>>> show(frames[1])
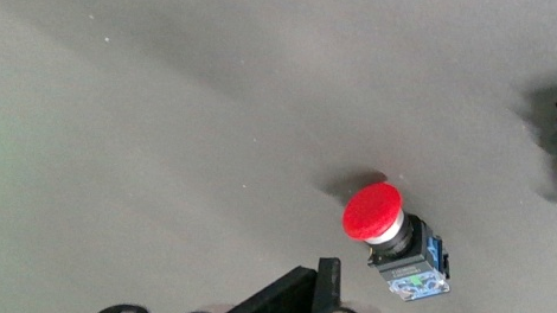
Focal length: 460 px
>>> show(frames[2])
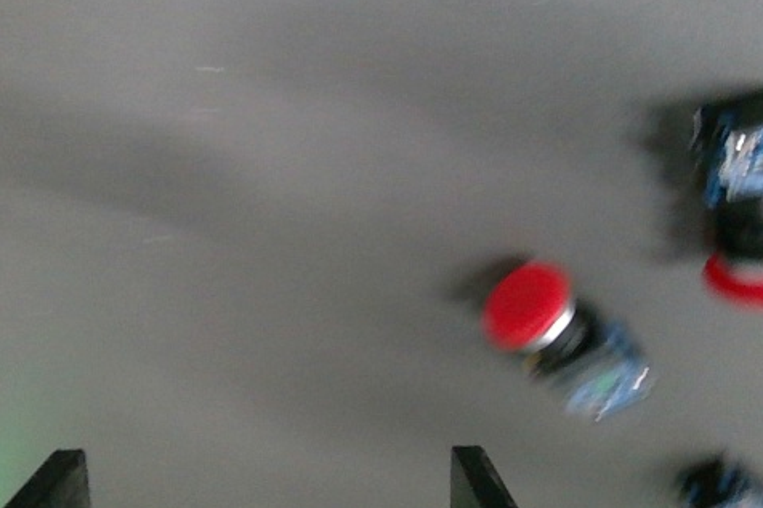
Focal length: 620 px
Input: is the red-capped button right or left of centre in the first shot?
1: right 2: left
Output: 1
